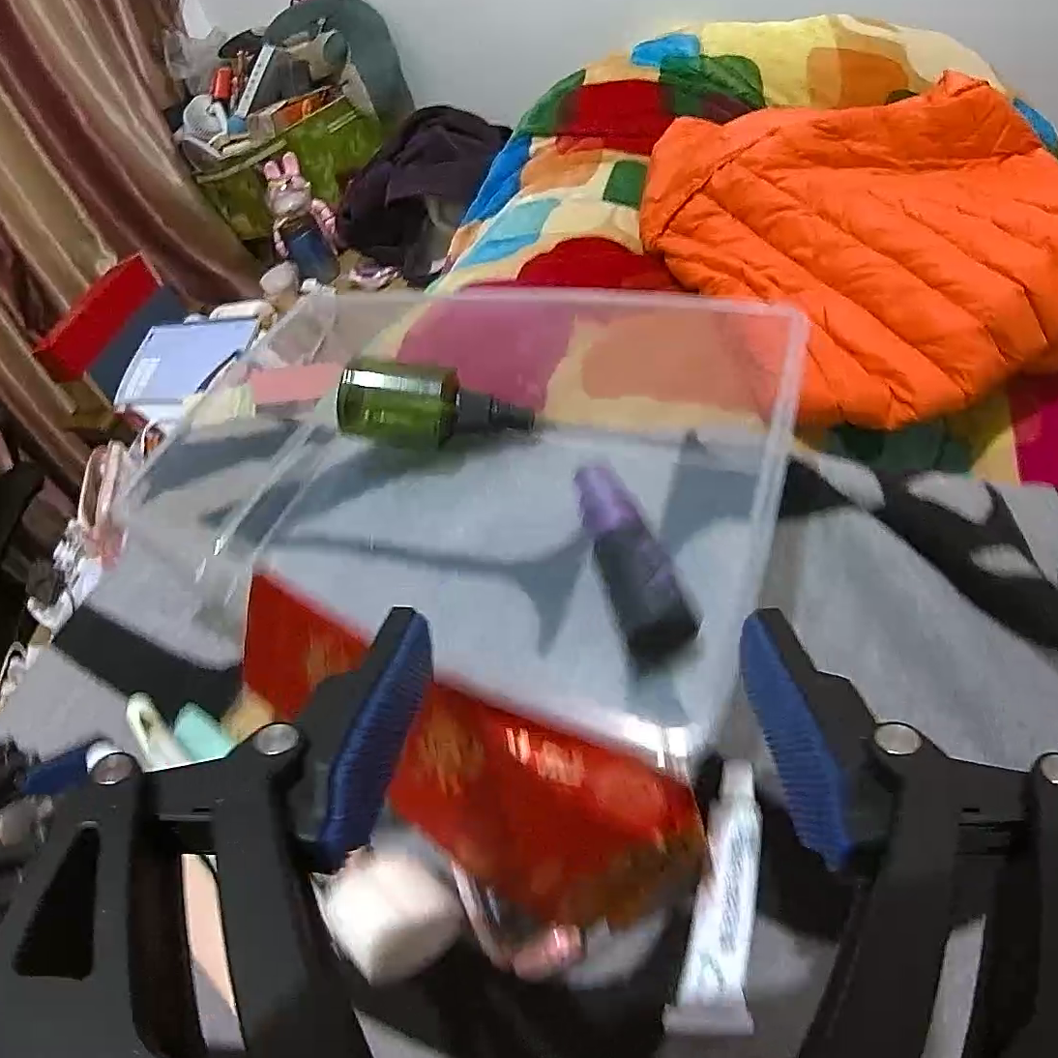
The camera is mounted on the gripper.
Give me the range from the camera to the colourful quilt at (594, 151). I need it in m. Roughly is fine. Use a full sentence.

The colourful quilt at (594, 151) lies at roughly 0.68 m from the camera.

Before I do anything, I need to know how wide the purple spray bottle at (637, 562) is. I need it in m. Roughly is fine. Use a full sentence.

The estimated width of the purple spray bottle at (637, 562) is 0.03 m.

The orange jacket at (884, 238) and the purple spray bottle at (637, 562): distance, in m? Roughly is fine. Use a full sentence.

The real-world distance between the orange jacket at (884, 238) and the purple spray bottle at (637, 562) is approximately 0.34 m.

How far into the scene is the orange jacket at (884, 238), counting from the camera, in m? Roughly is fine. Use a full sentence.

The depth of the orange jacket at (884, 238) is 0.38 m.

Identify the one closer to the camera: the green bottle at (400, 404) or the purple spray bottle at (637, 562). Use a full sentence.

Of the green bottle at (400, 404) and the purple spray bottle at (637, 562), the lower depth value goes to the purple spray bottle.

